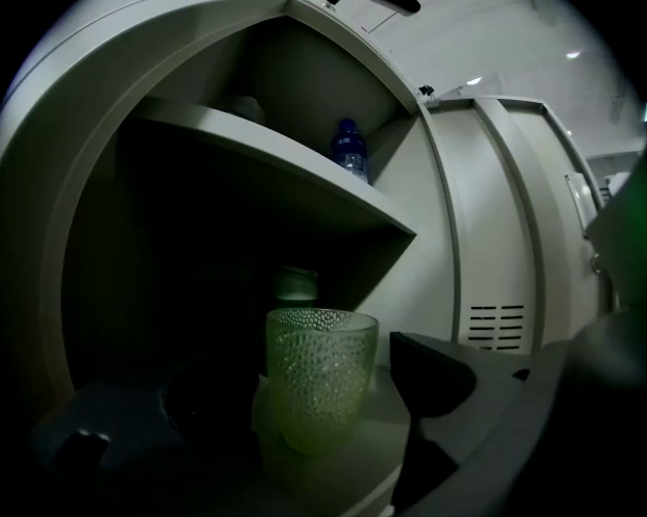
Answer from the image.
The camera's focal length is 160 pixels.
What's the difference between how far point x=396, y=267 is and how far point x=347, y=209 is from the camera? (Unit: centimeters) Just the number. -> 6
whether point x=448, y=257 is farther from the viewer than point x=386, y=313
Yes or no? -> No
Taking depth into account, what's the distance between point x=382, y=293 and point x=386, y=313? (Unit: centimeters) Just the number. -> 3
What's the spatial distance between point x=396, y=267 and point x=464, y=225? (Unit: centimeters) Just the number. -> 10
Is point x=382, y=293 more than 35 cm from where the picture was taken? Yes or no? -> No
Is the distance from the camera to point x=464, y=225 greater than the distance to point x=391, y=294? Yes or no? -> No
